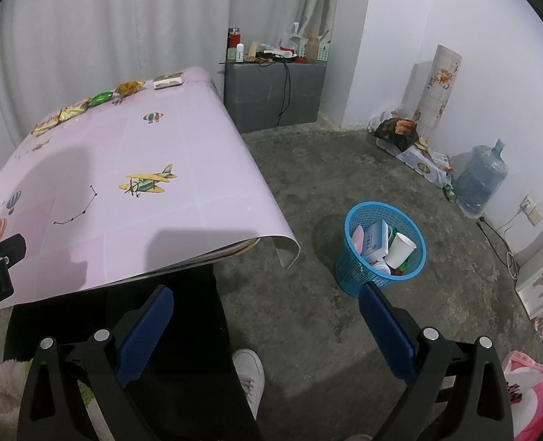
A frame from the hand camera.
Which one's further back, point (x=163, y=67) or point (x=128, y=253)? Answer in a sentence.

Point (x=163, y=67) is further.

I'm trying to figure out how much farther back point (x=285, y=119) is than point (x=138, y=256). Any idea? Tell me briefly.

Something like 109.3 cm.

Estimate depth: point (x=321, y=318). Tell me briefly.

Roughly 61.6 cm.

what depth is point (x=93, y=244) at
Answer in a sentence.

It's about 17.2 cm away.

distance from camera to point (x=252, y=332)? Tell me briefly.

57.7 cm or so.

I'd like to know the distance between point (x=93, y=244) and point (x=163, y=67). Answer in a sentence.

It comes to 110.8 cm.

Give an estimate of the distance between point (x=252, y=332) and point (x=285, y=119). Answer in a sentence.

I'd say 114.2 cm.

